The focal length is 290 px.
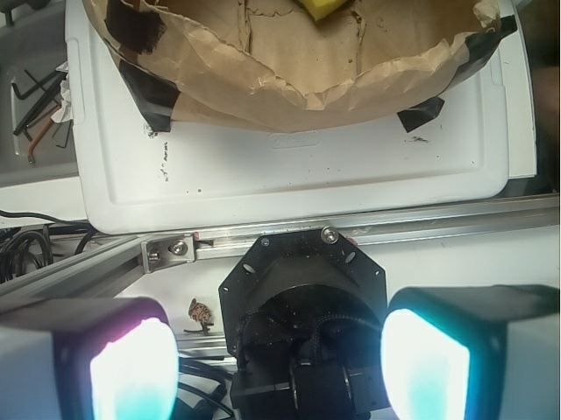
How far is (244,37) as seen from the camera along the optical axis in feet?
0.85

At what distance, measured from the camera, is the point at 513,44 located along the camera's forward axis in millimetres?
272

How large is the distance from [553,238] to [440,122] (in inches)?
7.61

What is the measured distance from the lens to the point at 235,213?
11.25 inches

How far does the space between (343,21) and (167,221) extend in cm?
25.2

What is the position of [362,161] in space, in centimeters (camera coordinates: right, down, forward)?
(9.6, -5.2, 28.6)

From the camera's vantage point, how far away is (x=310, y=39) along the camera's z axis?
25.9cm

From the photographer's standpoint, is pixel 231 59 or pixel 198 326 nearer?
pixel 231 59

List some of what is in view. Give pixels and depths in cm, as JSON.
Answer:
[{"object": "white tray", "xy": [289, 179], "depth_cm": 28.7}]

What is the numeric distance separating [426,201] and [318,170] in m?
0.11

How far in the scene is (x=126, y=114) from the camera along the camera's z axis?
28.6cm

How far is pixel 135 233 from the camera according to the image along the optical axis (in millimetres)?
286

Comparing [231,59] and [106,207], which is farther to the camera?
[106,207]

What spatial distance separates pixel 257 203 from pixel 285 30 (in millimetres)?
163

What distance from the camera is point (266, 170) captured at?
0.943 ft

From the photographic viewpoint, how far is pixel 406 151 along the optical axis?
0.938 ft

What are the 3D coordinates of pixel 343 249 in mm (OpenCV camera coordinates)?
(64, 30, 242)
